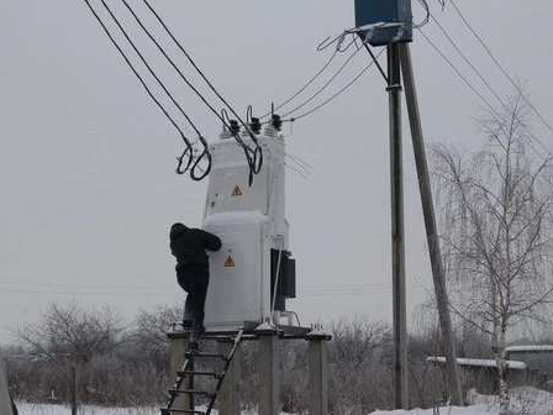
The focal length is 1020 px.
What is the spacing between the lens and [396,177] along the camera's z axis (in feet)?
60.9

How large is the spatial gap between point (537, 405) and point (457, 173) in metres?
6.52

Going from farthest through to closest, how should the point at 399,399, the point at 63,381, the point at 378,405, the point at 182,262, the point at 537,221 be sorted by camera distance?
1. the point at 63,381
2. the point at 378,405
3. the point at 537,221
4. the point at 399,399
5. the point at 182,262

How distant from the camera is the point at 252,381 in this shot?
34.6 metres

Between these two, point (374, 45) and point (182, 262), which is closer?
point (182, 262)

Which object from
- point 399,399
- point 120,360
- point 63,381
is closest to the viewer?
point 399,399

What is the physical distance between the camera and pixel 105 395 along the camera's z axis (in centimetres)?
3568

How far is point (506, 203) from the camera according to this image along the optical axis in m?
21.3

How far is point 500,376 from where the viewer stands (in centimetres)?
2011

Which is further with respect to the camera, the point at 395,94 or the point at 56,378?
the point at 56,378

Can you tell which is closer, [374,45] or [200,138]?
[200,138]

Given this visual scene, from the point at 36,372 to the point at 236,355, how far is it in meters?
29.7

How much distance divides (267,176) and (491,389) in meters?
16.5

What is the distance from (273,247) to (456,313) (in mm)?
8982

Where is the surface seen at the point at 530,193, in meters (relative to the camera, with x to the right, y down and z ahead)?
(5.30, -0.30, 21.33)

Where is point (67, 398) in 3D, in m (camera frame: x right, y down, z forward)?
(-7.37, 6.72, 36.11)

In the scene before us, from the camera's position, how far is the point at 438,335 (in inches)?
761

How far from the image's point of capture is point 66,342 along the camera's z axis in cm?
5947

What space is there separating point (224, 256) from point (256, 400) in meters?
19.6

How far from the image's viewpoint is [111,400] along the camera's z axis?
35461 mm

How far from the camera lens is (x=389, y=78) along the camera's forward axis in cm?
1906

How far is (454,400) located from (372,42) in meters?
6.89

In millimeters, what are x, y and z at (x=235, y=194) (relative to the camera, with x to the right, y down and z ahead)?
(-532, -167, 13196)
